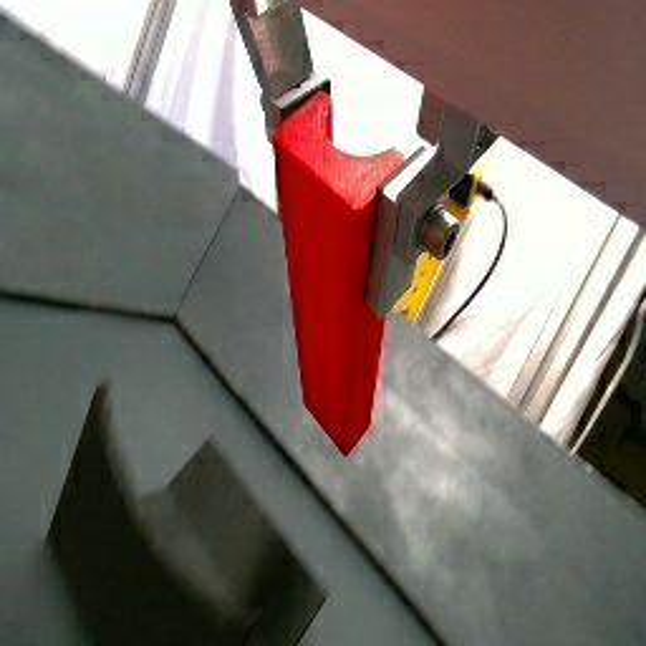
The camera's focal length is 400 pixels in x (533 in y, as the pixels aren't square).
Prompt: What depth would a depth sensor at the camera report for pixel x=627, y=601?
A. 217 mm
B. 333 mm
Response: B.

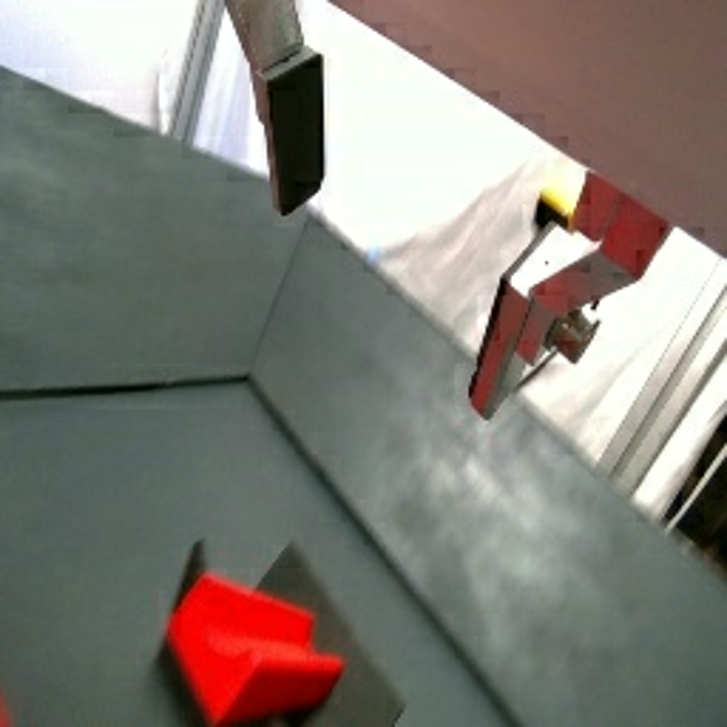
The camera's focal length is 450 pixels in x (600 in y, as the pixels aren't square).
Prompt: What depth would a depth sensor at the camera report for pixel x=685, y=580?
A. 824 mm
B. 402 mm
Response: B.

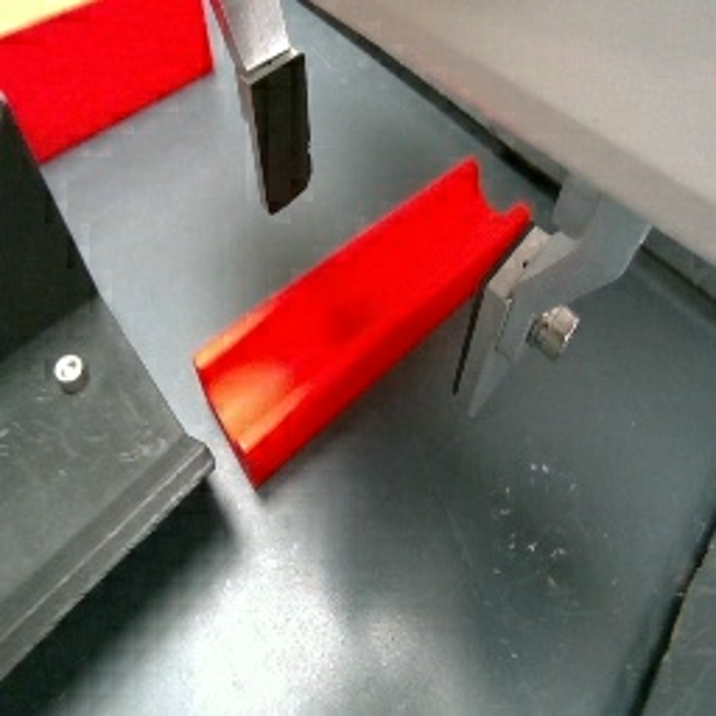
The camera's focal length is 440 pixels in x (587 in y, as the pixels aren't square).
Prompt: What depth would a depth sensor at the camera report for pixel x=546, y=524?
A. 158 mm
B. 253 mm
C. 404 mm
Response: A.

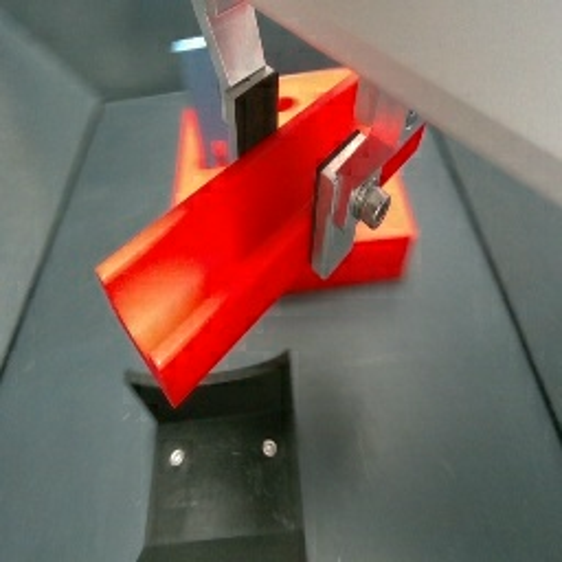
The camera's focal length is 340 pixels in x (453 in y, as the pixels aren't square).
Prompt: What depth would a depth sensor at the camera report for pixel x=156, y=525?
A. 427 mm
B. 709 mm
C. 1177 mm
D. 258 mm
Response: D.

